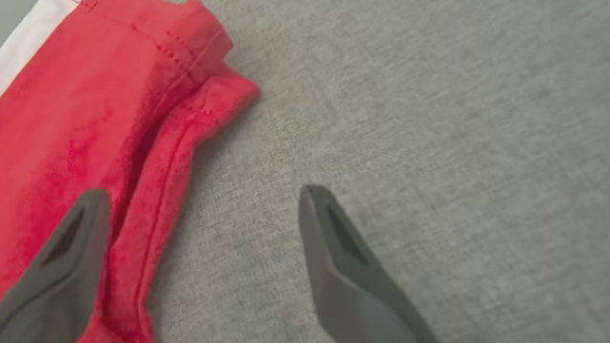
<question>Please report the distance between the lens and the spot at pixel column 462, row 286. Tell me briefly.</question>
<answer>About 10 cm from the camera.</answer>
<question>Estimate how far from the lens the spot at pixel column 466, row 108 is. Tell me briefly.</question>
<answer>11 cm.</answer>
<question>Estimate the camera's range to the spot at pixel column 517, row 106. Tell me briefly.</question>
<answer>Looks like 11 cm.</answer>
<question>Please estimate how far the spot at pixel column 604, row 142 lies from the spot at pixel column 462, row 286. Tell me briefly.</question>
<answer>The distance is about 4 cm.</answer>
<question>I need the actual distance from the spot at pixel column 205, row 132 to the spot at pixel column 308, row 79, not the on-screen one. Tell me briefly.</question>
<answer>Straight line: 3 cm.</answer>
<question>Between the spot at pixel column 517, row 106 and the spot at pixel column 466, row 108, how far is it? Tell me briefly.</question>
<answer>That's roughly 1 cm.</answer>
